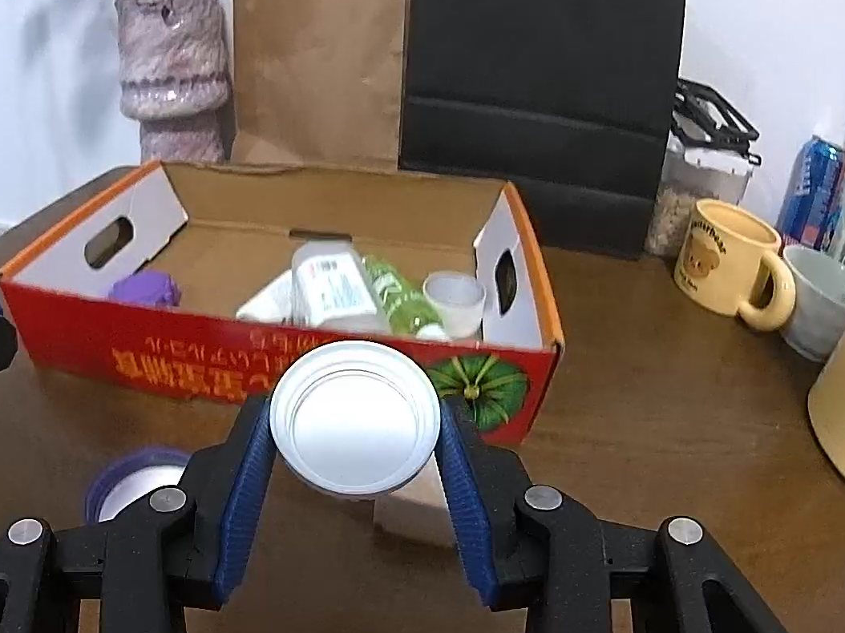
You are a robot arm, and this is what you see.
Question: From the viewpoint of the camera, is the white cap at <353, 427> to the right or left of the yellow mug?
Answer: left

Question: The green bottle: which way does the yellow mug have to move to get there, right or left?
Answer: left

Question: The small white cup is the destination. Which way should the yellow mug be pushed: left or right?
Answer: left

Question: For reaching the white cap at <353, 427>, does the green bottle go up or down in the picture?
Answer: down

